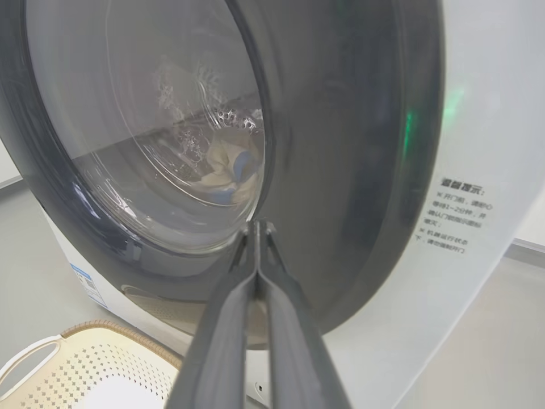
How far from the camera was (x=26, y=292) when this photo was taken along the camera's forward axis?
0.57 meters

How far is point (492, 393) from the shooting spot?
1.499ft

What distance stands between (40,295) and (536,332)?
1071 millimetres

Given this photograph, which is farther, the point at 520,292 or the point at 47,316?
the point at 520,292

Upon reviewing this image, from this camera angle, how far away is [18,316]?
0.52m

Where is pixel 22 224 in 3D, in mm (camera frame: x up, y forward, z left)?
(-59, 792, 795)

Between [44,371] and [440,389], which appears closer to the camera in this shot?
[44,371]

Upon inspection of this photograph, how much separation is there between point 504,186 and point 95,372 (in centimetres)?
54.2

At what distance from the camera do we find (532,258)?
2.480 feet

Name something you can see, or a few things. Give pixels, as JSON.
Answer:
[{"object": "clothes", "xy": [228, 170]}]

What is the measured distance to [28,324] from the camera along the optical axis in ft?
1.65

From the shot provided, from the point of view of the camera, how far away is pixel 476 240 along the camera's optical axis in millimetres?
168

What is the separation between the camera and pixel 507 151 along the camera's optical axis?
0.474ft

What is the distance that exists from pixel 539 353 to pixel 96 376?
80.0cm

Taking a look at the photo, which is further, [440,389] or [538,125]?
[440,389]

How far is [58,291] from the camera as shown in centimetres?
58.0

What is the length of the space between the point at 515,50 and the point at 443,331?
0.18 meters

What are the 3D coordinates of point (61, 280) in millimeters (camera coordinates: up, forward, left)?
(-184, 609, 513)
